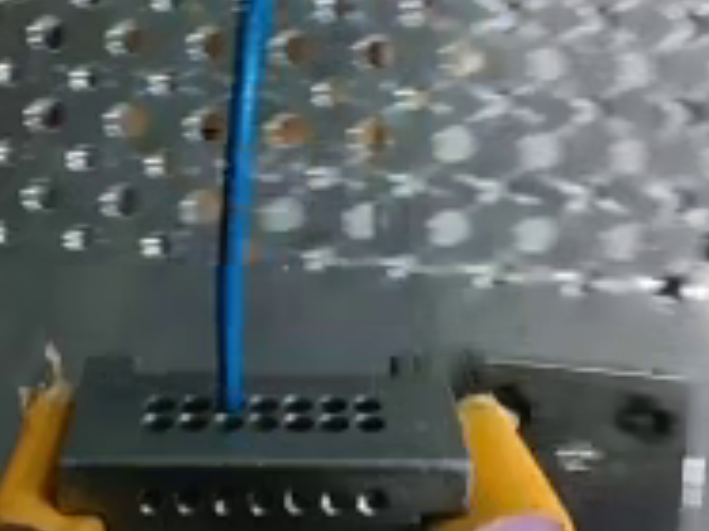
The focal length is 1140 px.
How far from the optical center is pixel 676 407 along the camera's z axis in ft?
0.88

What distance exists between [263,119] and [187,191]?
2.5 centimetres

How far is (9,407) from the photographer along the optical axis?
0.28 meters

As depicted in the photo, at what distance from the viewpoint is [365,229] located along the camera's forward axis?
0.899 feet

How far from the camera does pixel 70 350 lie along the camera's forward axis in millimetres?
279

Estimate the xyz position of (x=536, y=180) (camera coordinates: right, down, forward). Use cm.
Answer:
(4.2, -2.0, 27.1)

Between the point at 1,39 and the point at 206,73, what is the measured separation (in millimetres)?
52

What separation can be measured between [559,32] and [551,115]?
1.9 centimetres

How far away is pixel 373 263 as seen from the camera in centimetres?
27.4

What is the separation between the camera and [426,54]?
0.27 meters

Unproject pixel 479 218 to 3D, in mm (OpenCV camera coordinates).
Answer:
(29, -11, 272)

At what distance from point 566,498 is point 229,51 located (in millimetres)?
132

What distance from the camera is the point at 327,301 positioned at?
0.28m

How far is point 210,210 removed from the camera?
0.28 metres

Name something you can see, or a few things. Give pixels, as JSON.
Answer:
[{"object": "blue cable", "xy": [248, 66]}, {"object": "black connector", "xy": [263, 445]}]
